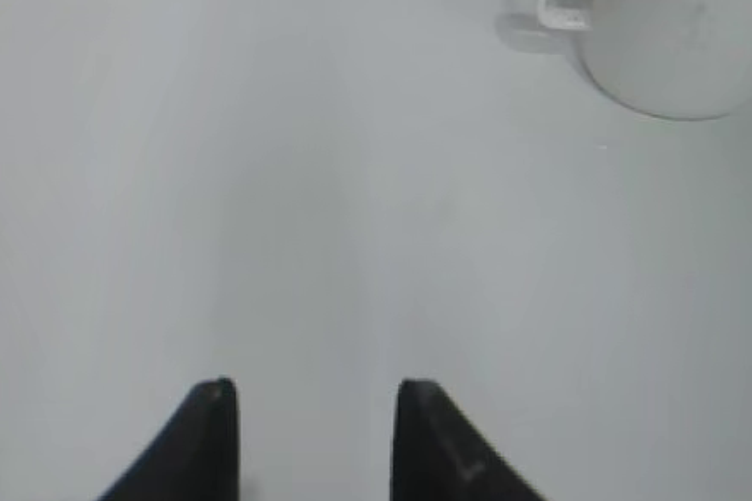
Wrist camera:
The TCP must translate sideways to align with the white cup, by 6.7 in right.
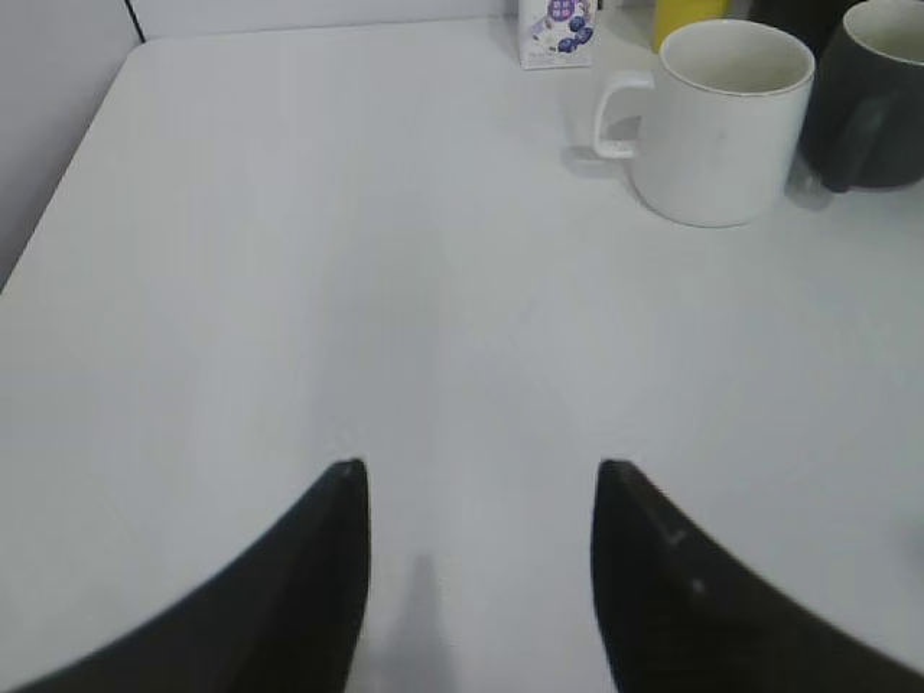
The TCP must translate sideways to align with the white cup, by 5.2 in right.
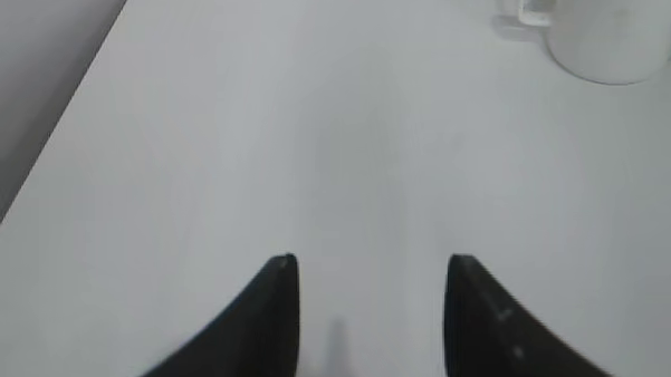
The TCP must translate sideways to align with the white cup, by 6.8 in right.
